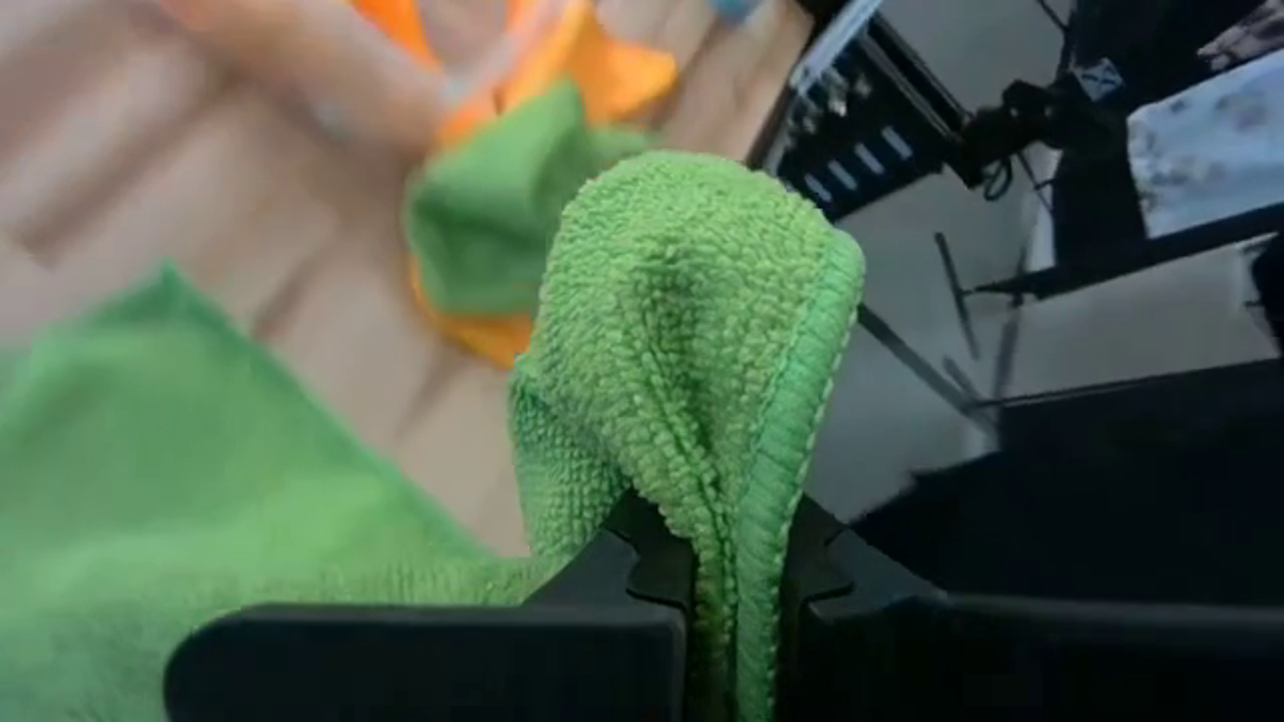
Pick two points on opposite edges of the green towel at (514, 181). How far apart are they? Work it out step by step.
Actual size ≈ 15.9 cm
Edge pixels: (431, 304), (577, 90)
Size in pixels = √((577 - 431)² + (304 - 90)²) = 259 px
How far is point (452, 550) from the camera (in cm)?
40.7
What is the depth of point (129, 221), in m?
0.354
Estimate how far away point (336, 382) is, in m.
0.393
